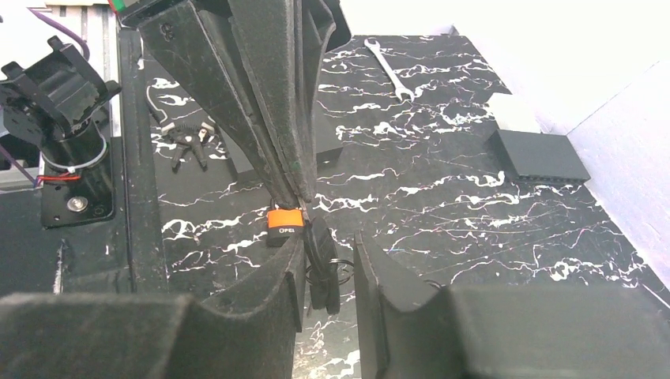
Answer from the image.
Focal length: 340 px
**Question:** Is moving left what the orange-bodied padlock must do to come in line with the stationary gripper?
[A] Yes
[B] No
**Answer:** B

**Question:** Would you say the key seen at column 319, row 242 is farther from the viewer than the orange-bodied padlock, or closer to the viewer?
[A] farther
[B] closer
**Answer:** B

